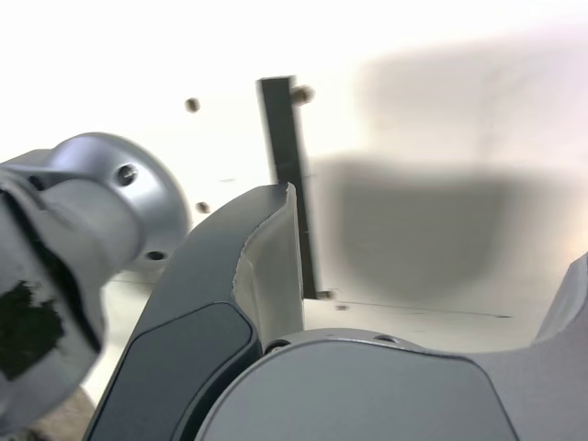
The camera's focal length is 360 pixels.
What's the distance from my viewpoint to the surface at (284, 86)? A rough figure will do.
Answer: 18 cm
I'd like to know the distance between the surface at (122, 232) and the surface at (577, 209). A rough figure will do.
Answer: 25 cm
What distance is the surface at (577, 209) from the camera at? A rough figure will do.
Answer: 18 cm
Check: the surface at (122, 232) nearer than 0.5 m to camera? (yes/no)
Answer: Yes
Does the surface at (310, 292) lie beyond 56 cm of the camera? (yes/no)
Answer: No
